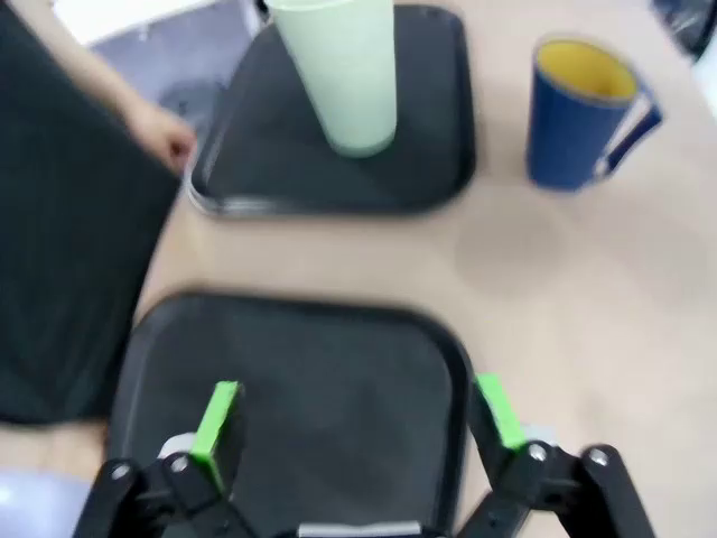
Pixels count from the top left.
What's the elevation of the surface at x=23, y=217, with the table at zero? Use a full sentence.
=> Relative to the table, the height of the surface at x=23, y=217 is 4.6 inches.
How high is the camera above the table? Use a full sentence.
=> The lens's height over the table is 10.7 inches.
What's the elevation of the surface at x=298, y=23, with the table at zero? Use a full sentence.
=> Relative to the table, the height of the surface at x=298, y=23 is 5.6 inches.
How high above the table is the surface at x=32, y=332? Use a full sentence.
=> Measured up from the table, the surface at x=32, y=332 is at 2.5 inches.
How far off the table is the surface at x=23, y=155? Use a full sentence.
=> The surface at x=23, y=155 is 5.6 inches above the table.
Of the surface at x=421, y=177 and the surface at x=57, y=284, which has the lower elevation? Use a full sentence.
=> The one that's lower is the surface at x=421, y=177.
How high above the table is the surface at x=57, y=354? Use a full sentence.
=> The surface at x=57, y=354 is 1.2 inches above the table.
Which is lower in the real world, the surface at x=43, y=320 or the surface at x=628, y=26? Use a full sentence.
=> Of the surface at x=43, y=320 and the surface at x=628, y=26, the surface at x=628, y=26 is lower.
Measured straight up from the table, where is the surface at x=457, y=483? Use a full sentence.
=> Relative to the table, the height of the surface at x=457, y=483 is 0.6 inches.
